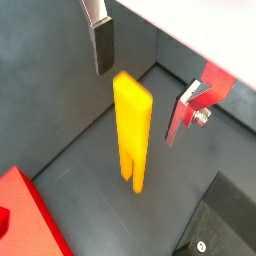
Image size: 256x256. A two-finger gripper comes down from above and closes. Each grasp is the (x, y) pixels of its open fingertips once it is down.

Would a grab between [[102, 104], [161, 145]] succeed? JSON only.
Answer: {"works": true}

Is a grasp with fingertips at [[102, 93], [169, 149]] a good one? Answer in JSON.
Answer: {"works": true}

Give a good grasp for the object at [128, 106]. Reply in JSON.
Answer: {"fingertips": [[101, 123], [160, 113]]}

